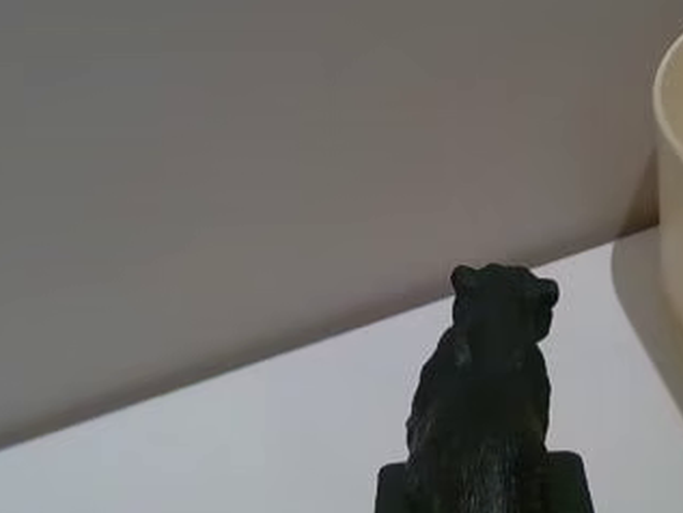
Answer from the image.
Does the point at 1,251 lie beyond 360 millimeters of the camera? no
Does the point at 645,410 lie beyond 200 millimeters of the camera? yes
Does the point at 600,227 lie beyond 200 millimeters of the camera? yes
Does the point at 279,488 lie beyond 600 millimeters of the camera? no
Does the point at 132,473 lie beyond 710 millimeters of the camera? no
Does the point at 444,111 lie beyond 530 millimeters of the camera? no
